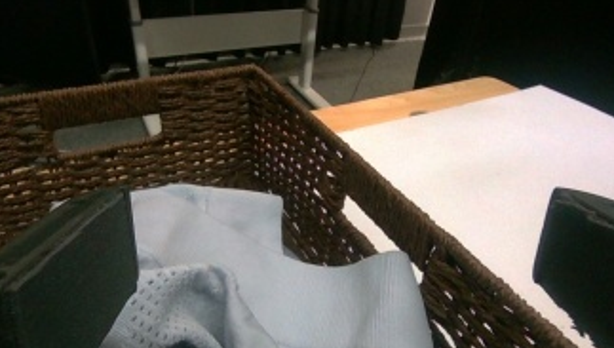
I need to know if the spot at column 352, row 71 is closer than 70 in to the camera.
No
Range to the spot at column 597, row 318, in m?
0.08 m
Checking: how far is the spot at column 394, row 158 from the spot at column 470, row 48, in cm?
122 cm
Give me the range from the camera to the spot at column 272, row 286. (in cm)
23 cm
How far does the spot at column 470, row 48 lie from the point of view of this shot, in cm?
151 cm
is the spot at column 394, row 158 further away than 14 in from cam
Yes
